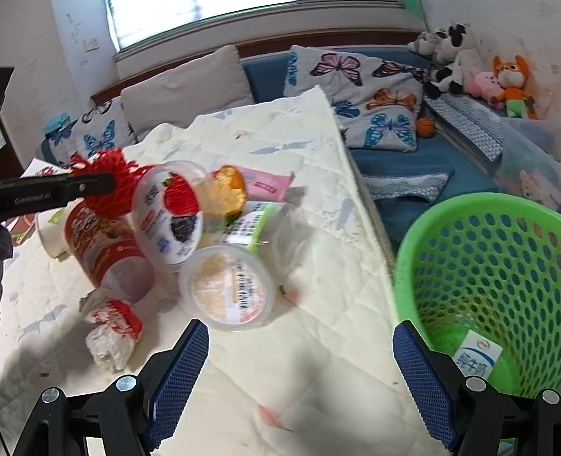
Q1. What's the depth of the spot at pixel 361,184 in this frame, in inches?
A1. Somewhere near 13.1 inches.

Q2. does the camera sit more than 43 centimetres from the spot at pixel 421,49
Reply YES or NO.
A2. YES.

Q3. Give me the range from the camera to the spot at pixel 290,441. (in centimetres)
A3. Roughly 13.7 centimetres from the viewpoint.

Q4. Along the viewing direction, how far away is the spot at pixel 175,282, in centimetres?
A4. It's about 25.4 centimetres away.

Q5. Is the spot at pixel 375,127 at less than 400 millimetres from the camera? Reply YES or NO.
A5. NO.

